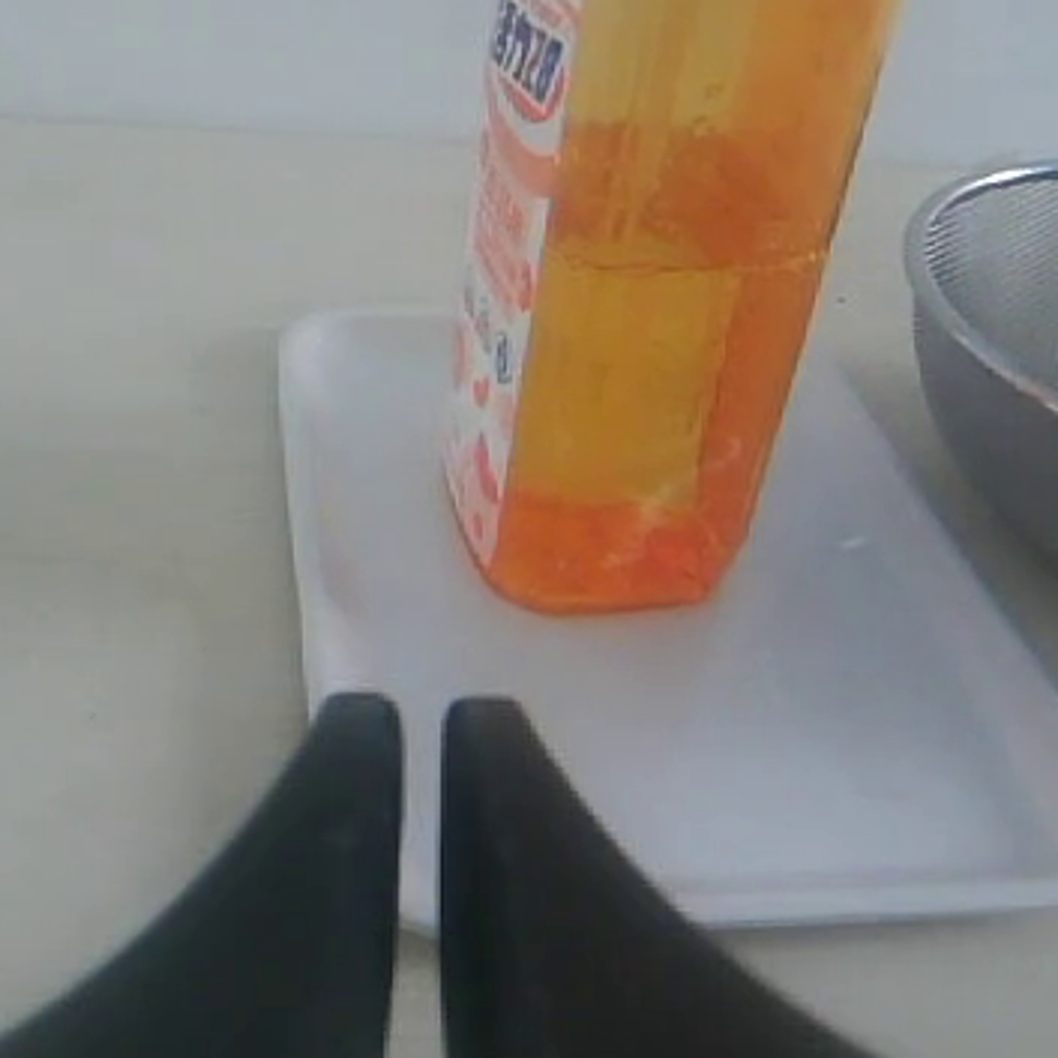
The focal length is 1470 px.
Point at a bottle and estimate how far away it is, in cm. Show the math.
Pixel: (675, 226)
Edge pixels: (474, 174), (835, 230)
Apparent span = sqrt((835 - 474)**2 + (230 - 174)**2) = 365 px
True span ~ 9.3 cm
Distance from the camera = focal length * true span / apparent span = 1470 * 9.3 / 365 = 37.5 cm
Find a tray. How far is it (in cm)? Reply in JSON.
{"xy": [840, 741], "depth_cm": 37.7}
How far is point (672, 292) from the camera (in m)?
0.352
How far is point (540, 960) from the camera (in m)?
0.074
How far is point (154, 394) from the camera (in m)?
0.480
